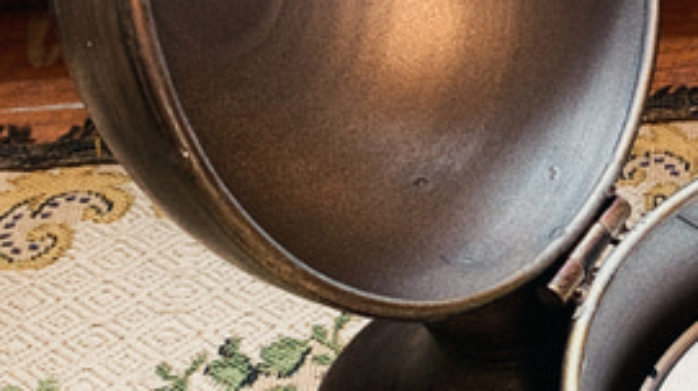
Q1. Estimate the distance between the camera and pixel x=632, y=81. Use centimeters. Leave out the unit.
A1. 45.1

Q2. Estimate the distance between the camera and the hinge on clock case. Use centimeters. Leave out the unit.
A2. 44.2

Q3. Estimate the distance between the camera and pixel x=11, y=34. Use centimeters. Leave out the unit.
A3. 59.3

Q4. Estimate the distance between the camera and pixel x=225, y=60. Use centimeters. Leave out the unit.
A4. 40.9

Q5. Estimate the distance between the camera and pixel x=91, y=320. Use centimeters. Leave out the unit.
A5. 51.9

